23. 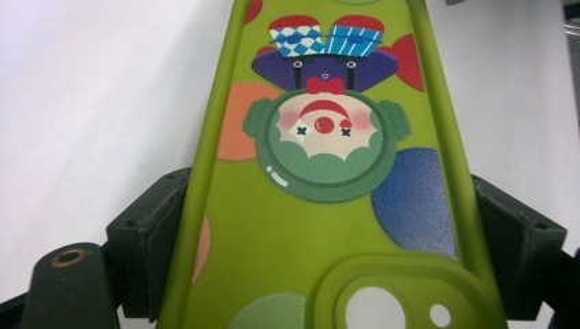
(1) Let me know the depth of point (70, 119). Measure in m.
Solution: about 0.189 meters
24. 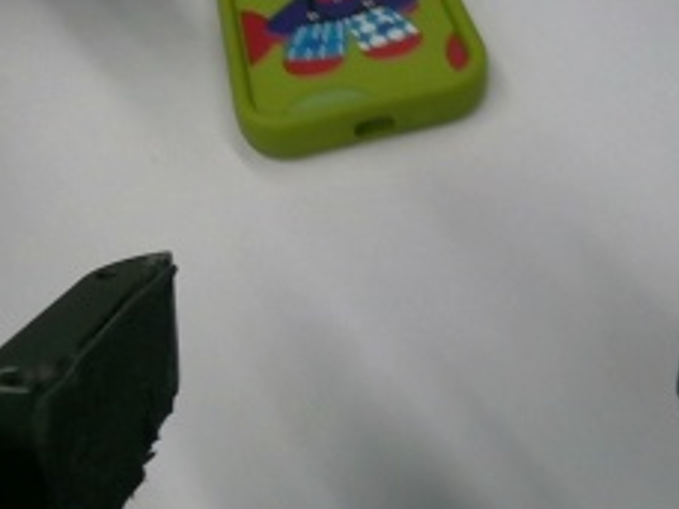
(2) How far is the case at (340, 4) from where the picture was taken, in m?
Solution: about 0.206 meters
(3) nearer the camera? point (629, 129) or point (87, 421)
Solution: point (87, 421)
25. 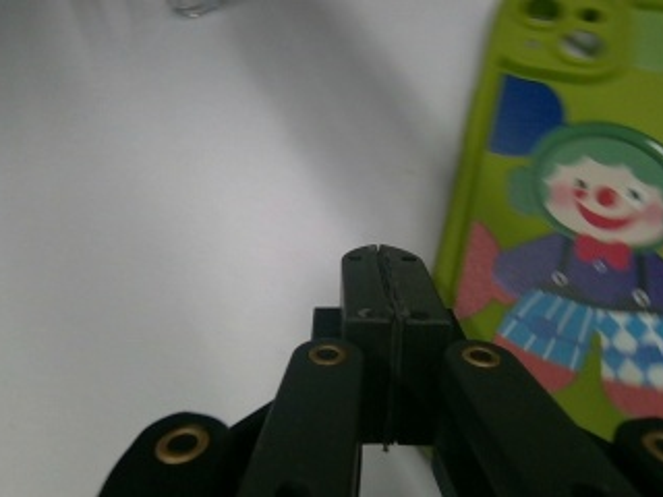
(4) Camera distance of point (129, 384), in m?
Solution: about 0.119 meters
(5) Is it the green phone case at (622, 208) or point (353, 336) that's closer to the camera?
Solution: point (353, 336)
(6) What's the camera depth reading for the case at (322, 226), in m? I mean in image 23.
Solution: about 0.067 meters
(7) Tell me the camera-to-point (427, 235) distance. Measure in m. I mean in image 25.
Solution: about 0.127 meters
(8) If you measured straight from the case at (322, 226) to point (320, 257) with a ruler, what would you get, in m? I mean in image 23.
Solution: about 0.007 meters
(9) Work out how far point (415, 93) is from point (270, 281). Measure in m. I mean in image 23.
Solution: about 0.063 meters
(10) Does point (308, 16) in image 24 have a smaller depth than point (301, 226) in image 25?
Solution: no
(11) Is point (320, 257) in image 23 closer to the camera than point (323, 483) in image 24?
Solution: yes
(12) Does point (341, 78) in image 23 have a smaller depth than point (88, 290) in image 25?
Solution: yes
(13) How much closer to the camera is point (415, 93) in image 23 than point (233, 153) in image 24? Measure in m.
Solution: 0.110 meters
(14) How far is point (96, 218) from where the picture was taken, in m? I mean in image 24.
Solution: about 0.187 meters
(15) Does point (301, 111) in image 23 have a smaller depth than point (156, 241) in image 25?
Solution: yes
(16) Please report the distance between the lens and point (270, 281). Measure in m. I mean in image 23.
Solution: about 0.062 meters
